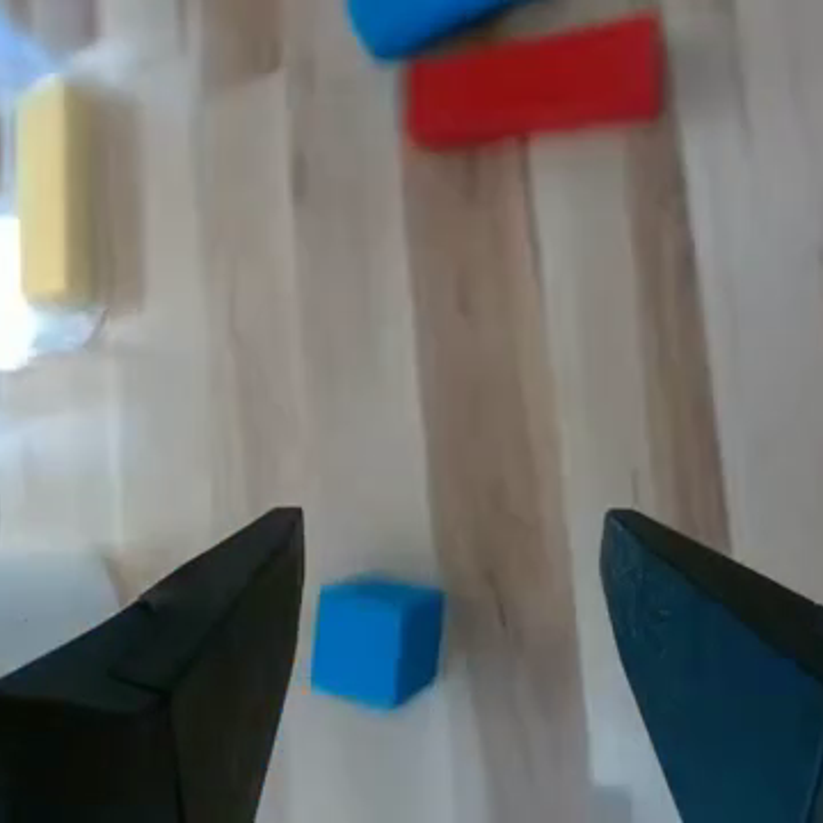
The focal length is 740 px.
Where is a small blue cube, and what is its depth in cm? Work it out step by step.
Location: (376, 641)
Opposite edges: (315, 634), (439, 650)
Size in pixels = √((439 − 315)² + (650 − 634)²) = 125 px
True size ≈ 3.9 cm
Distance = focal length × true size ÷ size in pixels = 740 × 3.9 ÷ 125 = 23.1 cm
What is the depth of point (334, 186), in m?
0.26
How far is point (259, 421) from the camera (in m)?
0.27
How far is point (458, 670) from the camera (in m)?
0.23
